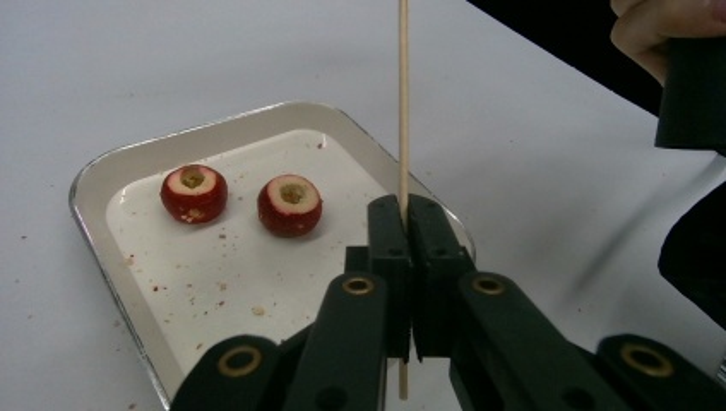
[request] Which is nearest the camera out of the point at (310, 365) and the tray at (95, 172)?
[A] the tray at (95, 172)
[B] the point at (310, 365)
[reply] [B] the point at (310, 365)
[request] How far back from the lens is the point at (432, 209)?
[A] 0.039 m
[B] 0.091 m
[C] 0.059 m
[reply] [B] 0.091 m
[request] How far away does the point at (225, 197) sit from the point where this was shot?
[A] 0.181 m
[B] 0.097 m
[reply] [A] 0.181 m
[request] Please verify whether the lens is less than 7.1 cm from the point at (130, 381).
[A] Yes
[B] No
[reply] [B] No
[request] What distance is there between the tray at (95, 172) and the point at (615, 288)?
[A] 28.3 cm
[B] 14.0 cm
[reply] [A] 28.3 cm
